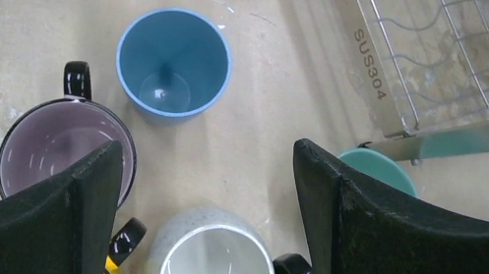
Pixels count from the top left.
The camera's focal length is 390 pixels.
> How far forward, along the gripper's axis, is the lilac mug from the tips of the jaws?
0.090 m
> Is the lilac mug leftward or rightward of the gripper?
Left
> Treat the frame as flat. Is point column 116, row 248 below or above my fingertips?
Below
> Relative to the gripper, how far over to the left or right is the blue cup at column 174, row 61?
Left 0.031 m
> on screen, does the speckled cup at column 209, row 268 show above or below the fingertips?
Below
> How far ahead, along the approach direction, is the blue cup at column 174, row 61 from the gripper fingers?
0.168 m
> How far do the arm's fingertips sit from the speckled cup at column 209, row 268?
0.225 m
